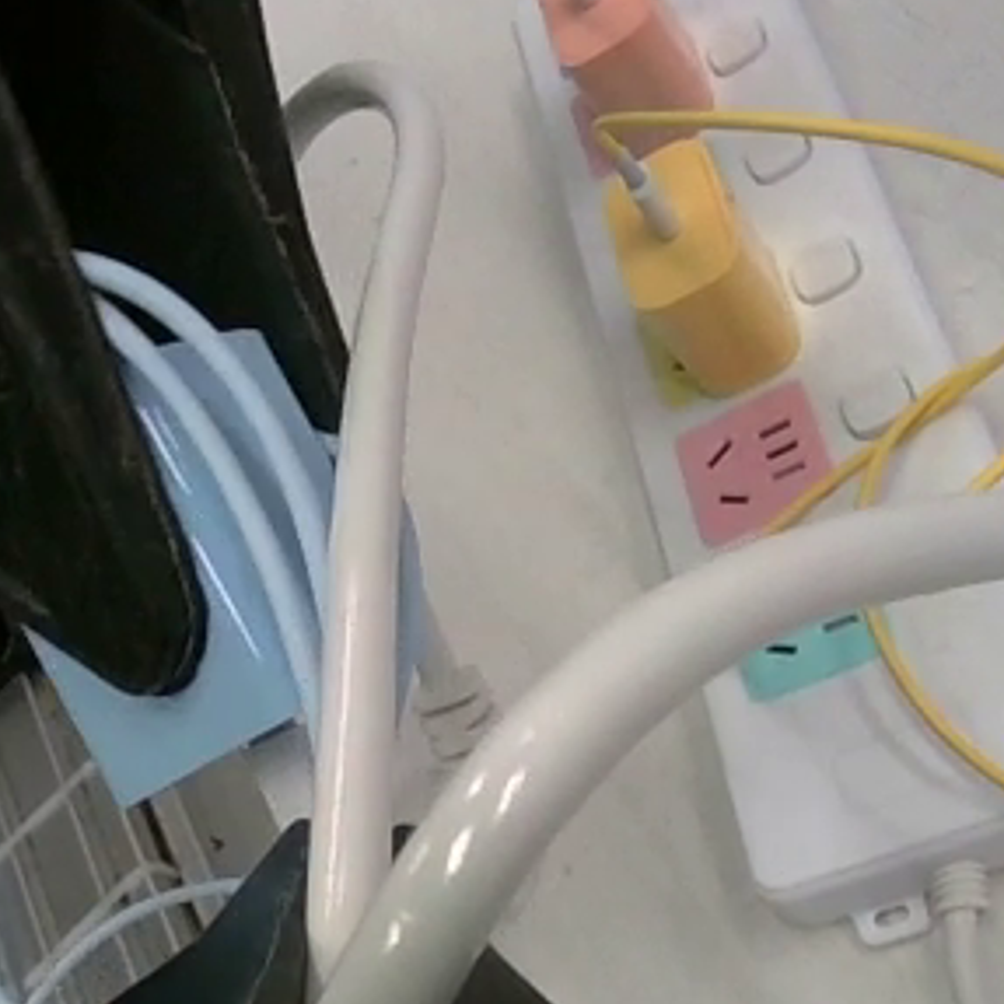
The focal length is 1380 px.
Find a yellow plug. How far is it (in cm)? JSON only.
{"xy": [704, 285], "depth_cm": 29.9}
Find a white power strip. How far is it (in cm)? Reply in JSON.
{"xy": [851, 802], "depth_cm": 29.2}
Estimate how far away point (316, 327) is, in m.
0.164
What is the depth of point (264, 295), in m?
0.164
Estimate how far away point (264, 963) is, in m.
0.100
